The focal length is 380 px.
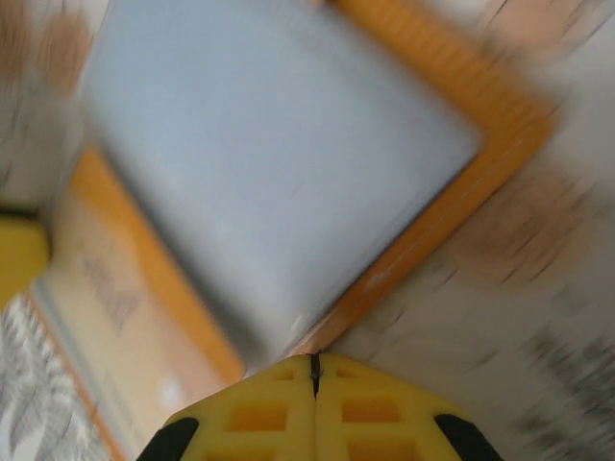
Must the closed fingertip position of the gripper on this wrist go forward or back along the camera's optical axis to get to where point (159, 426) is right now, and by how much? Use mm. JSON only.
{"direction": "forward", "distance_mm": 24}

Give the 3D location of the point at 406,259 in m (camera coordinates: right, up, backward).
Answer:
(0.022, -0.007, -0.084)

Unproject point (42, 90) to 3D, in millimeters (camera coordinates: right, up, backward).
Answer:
(-99, 51, -137)

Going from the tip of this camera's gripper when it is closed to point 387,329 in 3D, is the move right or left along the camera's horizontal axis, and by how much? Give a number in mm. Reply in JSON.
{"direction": "right", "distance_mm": 17}

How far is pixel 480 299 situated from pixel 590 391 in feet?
0.084

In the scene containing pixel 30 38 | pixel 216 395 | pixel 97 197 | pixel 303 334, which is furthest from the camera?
pixel 30 38

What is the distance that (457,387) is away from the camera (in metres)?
0.082

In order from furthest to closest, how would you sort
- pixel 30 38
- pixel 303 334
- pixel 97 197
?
pixel 30 38
pixel 97 197
pixel 303 334

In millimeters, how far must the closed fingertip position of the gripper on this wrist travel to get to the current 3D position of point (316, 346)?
6

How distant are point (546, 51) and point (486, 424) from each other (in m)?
0.076

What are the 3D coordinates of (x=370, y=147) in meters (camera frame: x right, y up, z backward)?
(0.013, 0.018, -0.083)

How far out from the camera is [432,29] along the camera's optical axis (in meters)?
0.078

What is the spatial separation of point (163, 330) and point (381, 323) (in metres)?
0.063

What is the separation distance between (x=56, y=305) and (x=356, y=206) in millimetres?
124

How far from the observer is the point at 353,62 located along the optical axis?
0.084 m

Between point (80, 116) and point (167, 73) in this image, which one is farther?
point (80, 116)

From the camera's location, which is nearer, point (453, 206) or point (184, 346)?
point (453, 206)

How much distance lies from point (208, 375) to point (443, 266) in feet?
0.222

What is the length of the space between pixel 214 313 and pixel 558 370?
81 millimetres

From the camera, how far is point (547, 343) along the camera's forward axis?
7.4cm

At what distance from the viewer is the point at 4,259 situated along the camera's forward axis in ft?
0.358

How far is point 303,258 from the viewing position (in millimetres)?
92

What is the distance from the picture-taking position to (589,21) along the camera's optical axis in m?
0.066

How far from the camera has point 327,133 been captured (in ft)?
0.284

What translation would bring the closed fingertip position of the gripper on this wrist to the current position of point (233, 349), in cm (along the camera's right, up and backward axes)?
(-2.1, 0.4, -0.5)

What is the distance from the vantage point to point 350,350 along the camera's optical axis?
9.3cm
